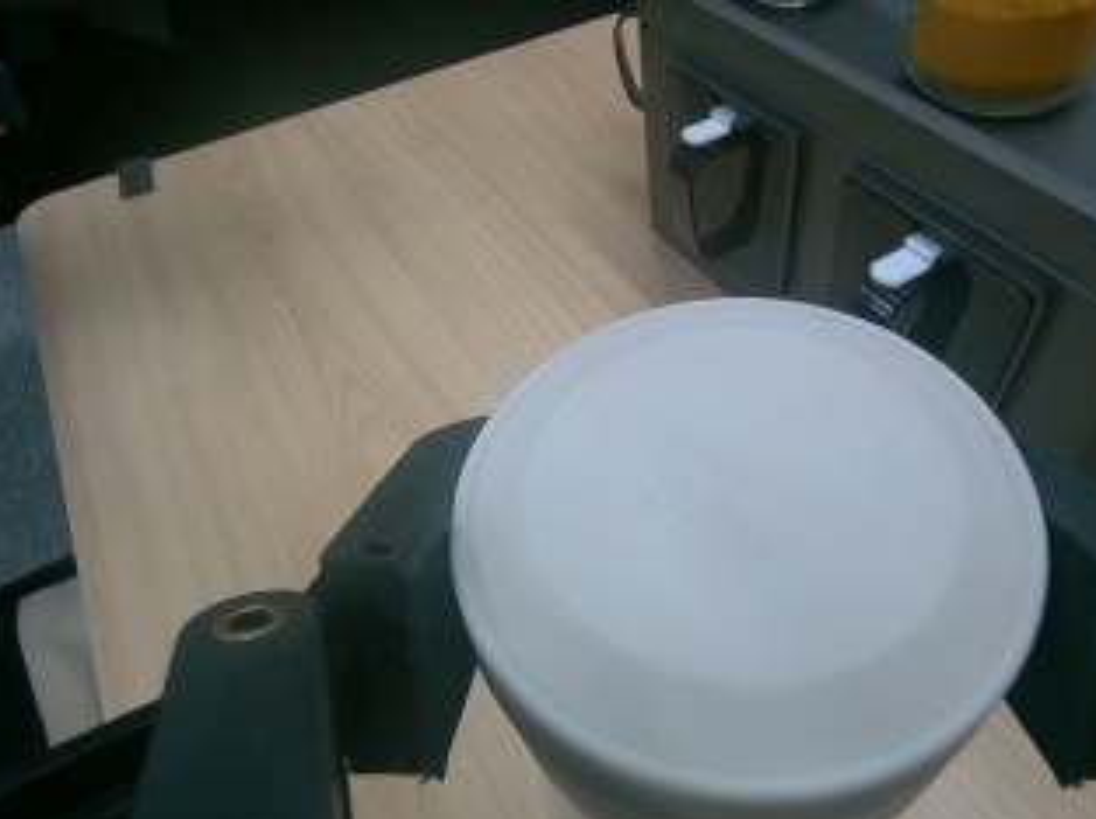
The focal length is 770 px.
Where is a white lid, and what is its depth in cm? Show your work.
Pixel: (751, 554)
Opposite edges: (458, 527), (1045, 566)
Size in the image = sqrt((1045 - 458)^2 + (566 - 527)^2) = 588 px
Physical size: about 5.7 cm
Depth = focal length * physical size / size in the image = 770 * 5.7 / 588 = 7.5 cm
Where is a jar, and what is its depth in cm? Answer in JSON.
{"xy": [1003, 54], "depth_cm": 31.2}
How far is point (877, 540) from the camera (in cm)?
7.5
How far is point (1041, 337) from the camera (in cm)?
28.7
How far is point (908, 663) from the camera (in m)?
0.07
